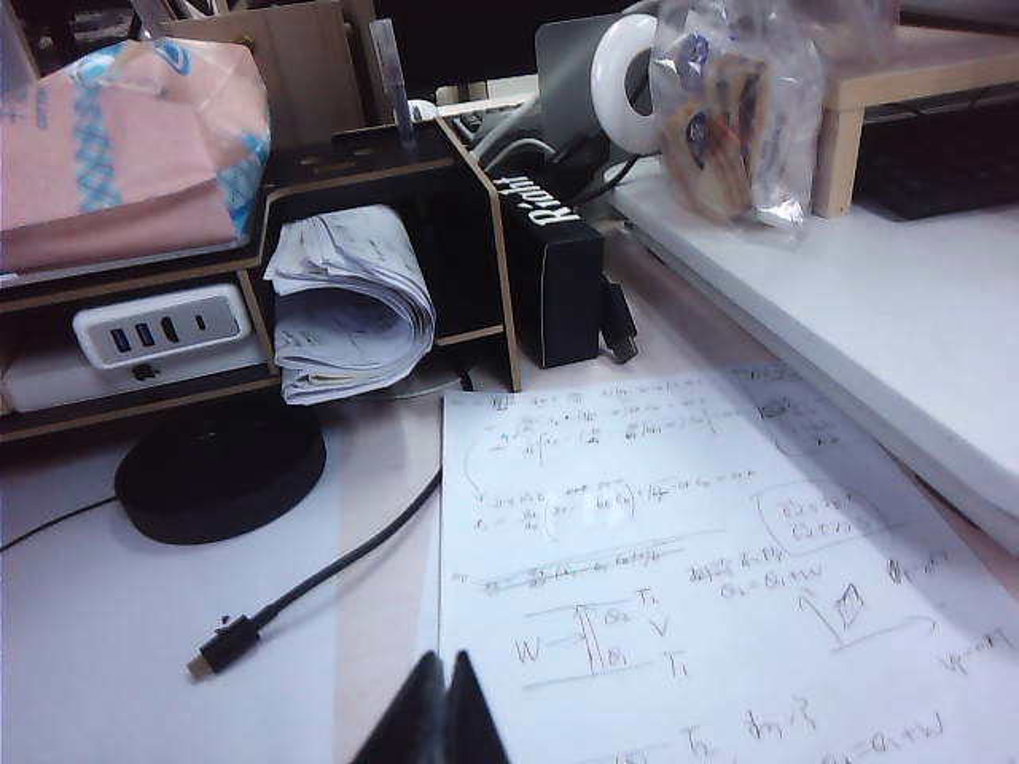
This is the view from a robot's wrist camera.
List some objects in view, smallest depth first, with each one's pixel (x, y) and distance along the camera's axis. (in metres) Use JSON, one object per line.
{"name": "black usb cable", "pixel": [230, 642], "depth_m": 0.276}
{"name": "white paper with handwriting", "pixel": [723, 567], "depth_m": 0.291}
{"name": "pink paper bag", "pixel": [131, 148], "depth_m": 0.319}
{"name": "white power strip", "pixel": [132, 331], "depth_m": 0.352}
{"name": "black round puck", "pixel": [231, 468], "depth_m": 0.362}
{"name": "folded paper stack", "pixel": [355, 309], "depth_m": 0.397}
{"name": "black box", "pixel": [554, 258], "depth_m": 0.404}
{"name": "clear plastic snack bag", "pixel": [737, 86], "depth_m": 0.412}
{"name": "wooden monitor stand", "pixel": [927, 62], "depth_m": 0.413}
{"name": "black usb cable", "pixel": [616, 322], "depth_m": 0.434}
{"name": "black keyboard", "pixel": [922, 166], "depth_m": 0.438}
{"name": "white tape roll", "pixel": [629, 37], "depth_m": 0.485}
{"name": "black desk organizer", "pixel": [449, 212], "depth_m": 0.502}
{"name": "black keyboard", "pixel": [472, 128], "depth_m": 0.780}

